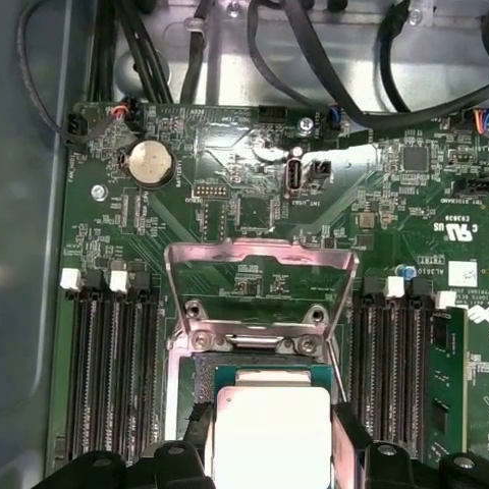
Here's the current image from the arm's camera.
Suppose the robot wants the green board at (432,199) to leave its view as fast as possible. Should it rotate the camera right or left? left
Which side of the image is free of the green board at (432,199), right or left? left
